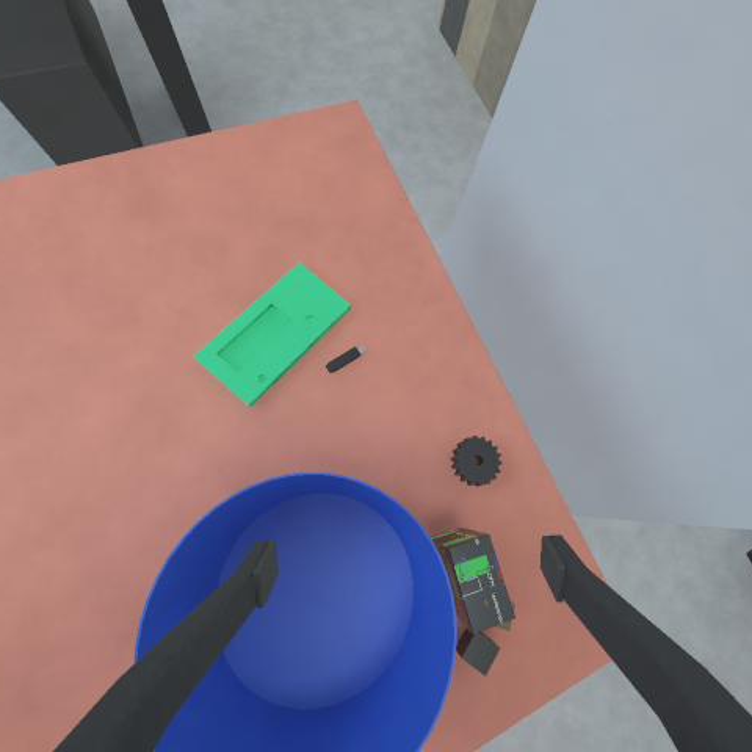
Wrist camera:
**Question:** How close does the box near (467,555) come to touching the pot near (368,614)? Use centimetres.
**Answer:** 1.2 cm

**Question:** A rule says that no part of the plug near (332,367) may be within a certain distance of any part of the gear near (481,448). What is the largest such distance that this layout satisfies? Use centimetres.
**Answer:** 13.7 cm

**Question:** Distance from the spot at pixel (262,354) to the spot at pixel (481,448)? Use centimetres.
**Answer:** 24.1 cm

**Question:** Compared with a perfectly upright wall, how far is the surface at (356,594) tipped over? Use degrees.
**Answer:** 90 deg

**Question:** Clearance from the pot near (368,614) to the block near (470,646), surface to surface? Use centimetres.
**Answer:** 4.2 cm

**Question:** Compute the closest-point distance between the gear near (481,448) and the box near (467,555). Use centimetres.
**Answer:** 4.1 cm

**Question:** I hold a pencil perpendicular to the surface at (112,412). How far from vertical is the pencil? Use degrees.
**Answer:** 0 deg

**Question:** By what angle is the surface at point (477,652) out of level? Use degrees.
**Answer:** 1 deg

